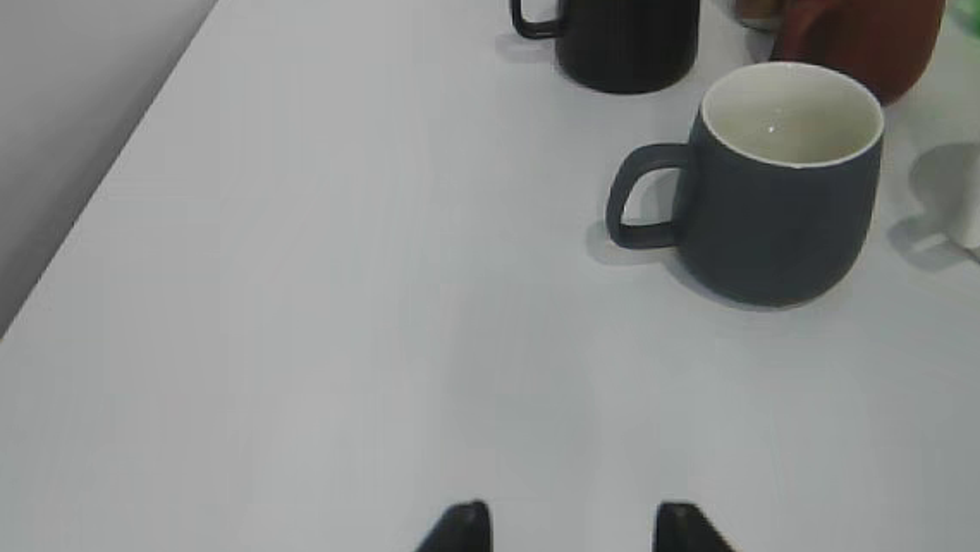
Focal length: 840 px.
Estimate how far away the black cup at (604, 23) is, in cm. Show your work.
True span ≈ 11.0 cm
Opposite edges: (513, 23), (697, 23)
Span in the image = 697 - 513 = 184 px
Depth = focal length · true span / span in the image = 840 · 11.0 / 184 = 50.2 cm
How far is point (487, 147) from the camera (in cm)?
48.2
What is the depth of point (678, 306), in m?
0.39
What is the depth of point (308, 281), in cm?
40.7
